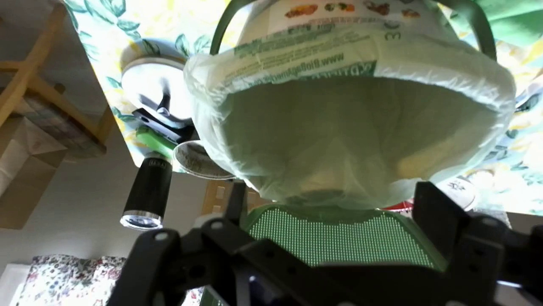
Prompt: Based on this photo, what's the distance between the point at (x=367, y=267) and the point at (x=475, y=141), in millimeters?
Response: 259 millimeters

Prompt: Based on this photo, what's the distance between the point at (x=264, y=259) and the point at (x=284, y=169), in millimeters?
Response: 280 millimeters

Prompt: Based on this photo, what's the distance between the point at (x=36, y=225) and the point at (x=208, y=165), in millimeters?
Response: 1262 millimeters

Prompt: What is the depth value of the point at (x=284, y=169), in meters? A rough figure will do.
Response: 0.37 meters

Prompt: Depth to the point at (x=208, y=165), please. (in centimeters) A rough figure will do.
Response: 73 centimeters

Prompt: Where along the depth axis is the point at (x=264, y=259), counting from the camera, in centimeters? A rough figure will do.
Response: 9 centimeters

